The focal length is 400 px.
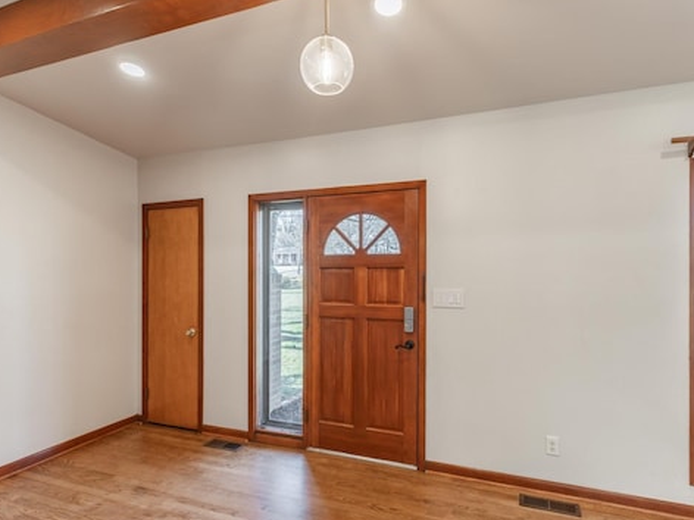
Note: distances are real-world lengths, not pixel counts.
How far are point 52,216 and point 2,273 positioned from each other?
57cm

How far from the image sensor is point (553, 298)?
8.26ft

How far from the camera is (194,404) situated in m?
3.63

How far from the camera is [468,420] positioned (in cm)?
269

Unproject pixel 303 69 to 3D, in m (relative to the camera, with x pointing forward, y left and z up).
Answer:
(1.46, 0.15, 0.67)

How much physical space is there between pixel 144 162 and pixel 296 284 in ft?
6.47

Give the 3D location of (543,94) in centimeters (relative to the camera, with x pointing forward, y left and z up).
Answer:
(250, -124, 103)

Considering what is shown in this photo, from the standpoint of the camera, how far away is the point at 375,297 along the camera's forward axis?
3019 mm

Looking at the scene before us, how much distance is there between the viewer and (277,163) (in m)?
3.39

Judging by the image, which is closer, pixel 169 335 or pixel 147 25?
pixel 147 25

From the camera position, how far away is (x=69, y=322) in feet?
11.2

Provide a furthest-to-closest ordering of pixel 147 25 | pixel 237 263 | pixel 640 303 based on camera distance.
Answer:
pixel 237 263, pixel 640 303, pixel 147 25

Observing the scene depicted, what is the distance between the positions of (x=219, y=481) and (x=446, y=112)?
9.78 ft

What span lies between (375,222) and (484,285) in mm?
920

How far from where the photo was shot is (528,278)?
8.48 feet

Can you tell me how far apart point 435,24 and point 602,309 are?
1.91 meters

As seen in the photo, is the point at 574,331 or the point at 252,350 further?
the point at 252,350

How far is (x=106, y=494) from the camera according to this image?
8.53ft

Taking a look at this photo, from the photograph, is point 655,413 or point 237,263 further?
point 237,263

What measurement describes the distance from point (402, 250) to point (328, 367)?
111 cm

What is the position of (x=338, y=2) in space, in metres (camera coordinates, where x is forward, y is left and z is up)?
(1.98, 0.03, 1.23)

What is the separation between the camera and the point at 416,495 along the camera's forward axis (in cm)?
248

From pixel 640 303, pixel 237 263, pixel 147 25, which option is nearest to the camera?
pixel 147 25
